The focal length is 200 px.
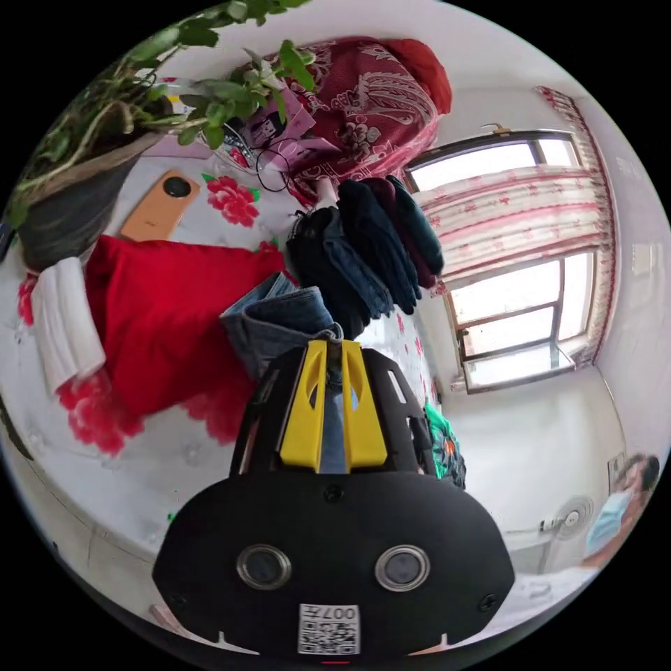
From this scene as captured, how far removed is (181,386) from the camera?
20.8 cm

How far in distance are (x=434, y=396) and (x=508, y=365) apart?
116.7 centimetres

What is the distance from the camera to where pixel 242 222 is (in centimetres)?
35.5

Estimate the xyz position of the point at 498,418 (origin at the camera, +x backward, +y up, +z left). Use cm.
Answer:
(-190.5, -101.4, -211.1)

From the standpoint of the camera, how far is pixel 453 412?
240.1 cm

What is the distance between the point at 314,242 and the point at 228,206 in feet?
0.70

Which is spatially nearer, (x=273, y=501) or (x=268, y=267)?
(x=273, y=501)

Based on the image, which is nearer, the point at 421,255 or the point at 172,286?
the point at 172,286

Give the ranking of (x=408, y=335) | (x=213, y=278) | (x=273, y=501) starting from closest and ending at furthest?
(x=273, y=501)
(x=213, y=278)
(x=408, y=335)

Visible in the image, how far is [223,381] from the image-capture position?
265 mm

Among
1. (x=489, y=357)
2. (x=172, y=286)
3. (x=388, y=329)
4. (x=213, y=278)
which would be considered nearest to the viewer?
(x=172, y=286)

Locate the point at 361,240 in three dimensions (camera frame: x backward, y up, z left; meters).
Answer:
(-0.428, 0.237, -0.060)

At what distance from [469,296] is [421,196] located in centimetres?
129.2

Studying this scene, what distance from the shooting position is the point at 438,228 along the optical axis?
135.8 centimetres

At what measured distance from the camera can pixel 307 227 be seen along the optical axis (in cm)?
42.7

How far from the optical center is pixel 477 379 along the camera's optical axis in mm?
2188

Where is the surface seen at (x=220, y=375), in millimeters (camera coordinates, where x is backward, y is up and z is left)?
(-261, -53, 174)

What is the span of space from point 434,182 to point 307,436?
2.24 metres

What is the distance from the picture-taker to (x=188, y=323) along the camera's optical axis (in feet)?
0.74

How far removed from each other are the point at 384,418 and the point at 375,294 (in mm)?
509

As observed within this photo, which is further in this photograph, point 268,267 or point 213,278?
point 268,267

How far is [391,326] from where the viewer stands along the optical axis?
1.15 metres

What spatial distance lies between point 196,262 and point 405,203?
0.45 m
